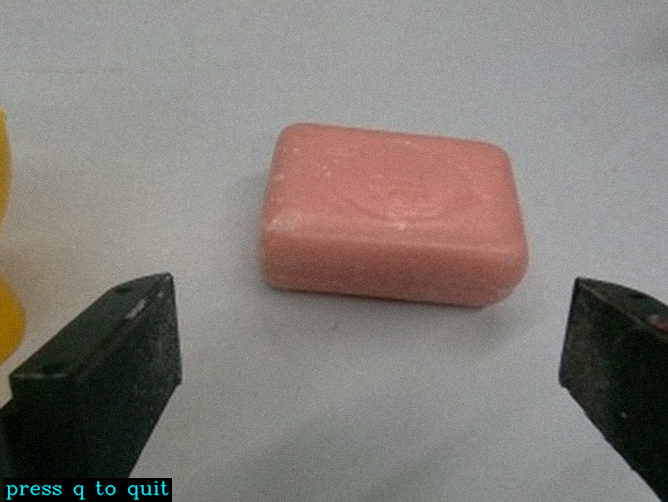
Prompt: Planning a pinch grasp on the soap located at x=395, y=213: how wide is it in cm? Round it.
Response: About 7 cm.

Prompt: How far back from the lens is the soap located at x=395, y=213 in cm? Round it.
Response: About 14 cm.

